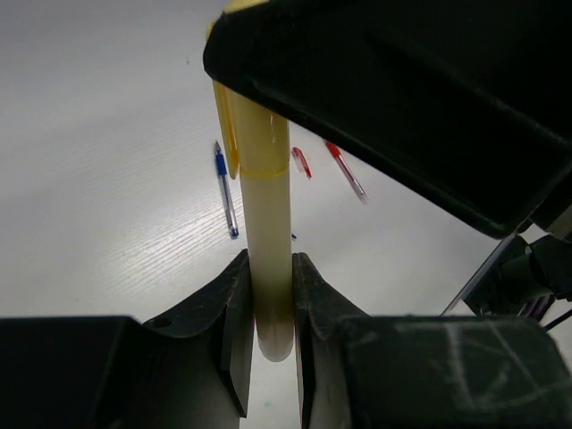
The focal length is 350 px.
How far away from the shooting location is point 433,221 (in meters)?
0.546

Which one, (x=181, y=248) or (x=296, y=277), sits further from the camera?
(x=181, y=248)

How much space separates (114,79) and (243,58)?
0.462m

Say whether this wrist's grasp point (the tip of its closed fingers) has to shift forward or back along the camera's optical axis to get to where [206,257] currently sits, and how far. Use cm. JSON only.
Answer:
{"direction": "forward", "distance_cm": 24.5}

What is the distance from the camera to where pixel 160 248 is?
0.380 m

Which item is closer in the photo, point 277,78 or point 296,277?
point 277,78

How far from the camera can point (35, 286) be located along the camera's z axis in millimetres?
324

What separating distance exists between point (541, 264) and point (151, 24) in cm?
64.0

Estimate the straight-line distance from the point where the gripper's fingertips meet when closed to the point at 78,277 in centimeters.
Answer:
27.9

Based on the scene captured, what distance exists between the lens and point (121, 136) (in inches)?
16.54

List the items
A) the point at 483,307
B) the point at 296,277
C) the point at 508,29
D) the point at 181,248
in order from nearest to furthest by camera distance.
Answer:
the point at 508,29 < the point at 296,277 < the point at 181,248 < the point at 483,307

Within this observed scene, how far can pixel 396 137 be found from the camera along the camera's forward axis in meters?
0.077

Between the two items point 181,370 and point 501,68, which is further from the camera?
point 501,68

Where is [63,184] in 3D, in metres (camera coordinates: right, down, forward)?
(-0.242, -0.038, 0.372)

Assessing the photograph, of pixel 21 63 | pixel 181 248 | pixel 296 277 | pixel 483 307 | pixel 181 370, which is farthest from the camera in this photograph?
pixel 483 307

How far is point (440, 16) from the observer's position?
2.73 inches

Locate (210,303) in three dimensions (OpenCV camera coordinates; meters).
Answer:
(-0.020, 0.021, 0.088)

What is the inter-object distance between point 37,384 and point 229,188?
419mm

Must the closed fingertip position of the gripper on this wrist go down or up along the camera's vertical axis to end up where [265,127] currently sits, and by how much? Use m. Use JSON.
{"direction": "up", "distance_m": 0.040}

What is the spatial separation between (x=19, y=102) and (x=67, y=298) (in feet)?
0.780

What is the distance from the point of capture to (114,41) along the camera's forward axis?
0.477m

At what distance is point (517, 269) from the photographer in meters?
0.502

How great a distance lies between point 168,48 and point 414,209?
1.439 feet

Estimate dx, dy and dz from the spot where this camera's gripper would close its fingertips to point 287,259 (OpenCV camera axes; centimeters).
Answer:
(0.5, -0.3, -3.6)

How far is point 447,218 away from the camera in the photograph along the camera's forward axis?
561 mm

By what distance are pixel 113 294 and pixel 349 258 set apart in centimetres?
27.9

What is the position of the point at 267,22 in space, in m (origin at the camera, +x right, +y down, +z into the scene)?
(-0.004, -0.039, 0.069)
